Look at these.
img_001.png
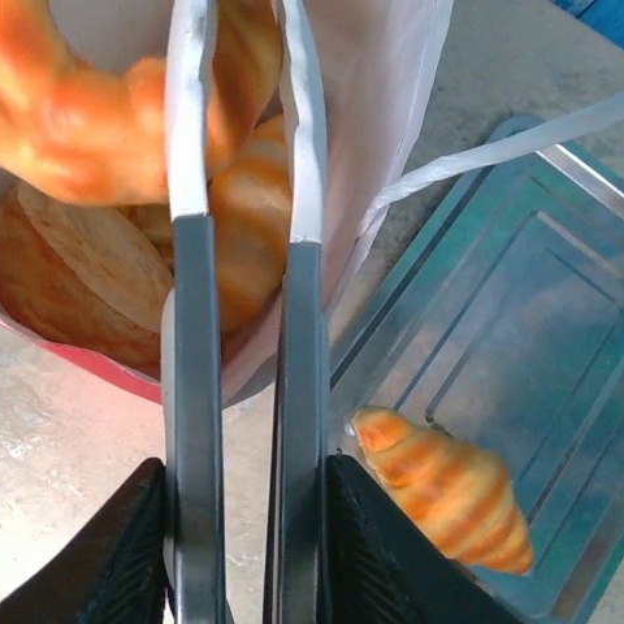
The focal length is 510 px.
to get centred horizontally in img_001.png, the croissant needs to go left.
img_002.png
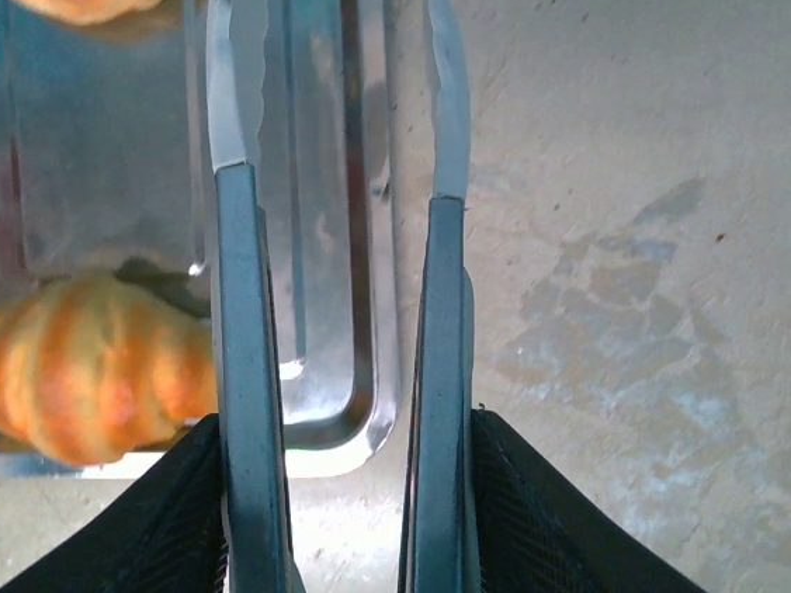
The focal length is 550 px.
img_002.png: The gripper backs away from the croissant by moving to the right.
